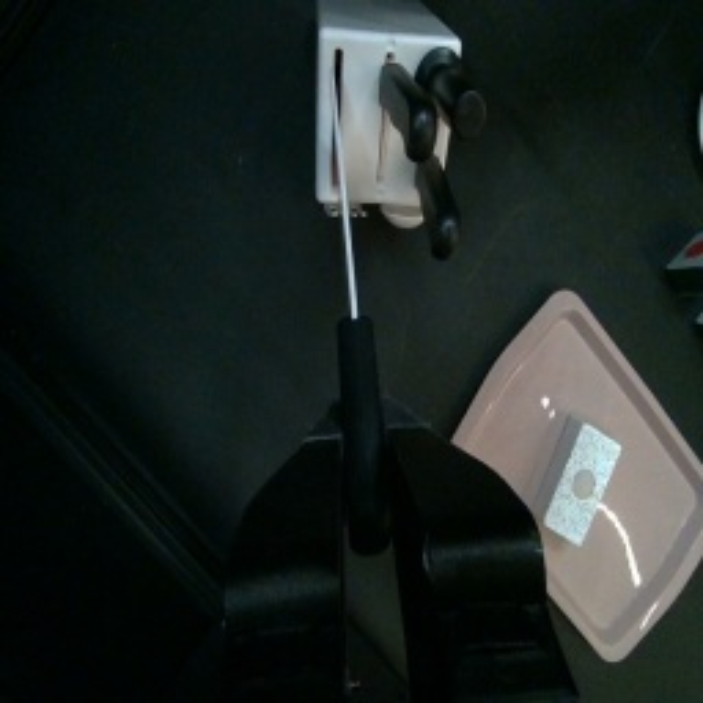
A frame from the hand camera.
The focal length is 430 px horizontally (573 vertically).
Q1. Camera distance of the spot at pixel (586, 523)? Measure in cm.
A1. The z-distance from the camera to the spot at pixel (586, 523) is 33.2 centimeters.

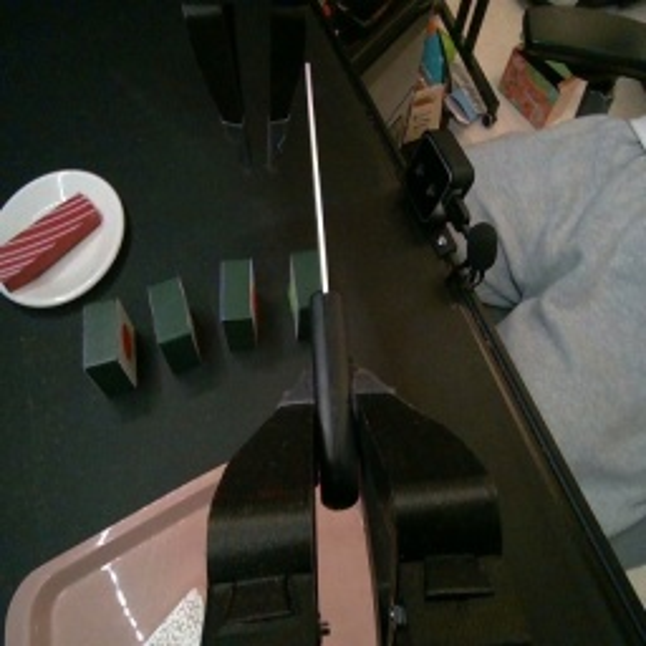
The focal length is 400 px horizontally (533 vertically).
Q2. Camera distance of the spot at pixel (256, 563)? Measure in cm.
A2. The z-distance from the camera to the spot at pixel (256, 563) is 7.0 centimeters.

